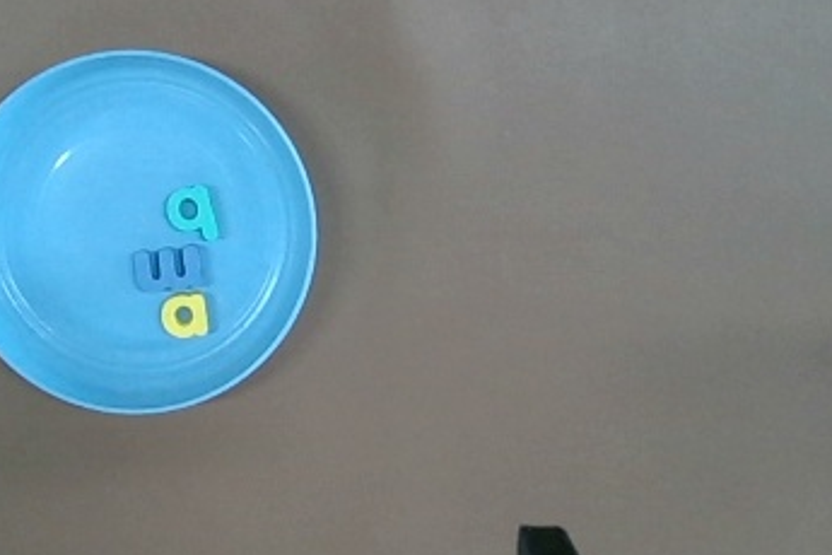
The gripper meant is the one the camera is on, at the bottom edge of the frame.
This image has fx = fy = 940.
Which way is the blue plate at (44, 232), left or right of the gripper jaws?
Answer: left
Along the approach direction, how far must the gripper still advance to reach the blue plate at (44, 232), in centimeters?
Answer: 36.0
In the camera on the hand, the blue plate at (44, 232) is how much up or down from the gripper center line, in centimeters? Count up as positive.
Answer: +0.9
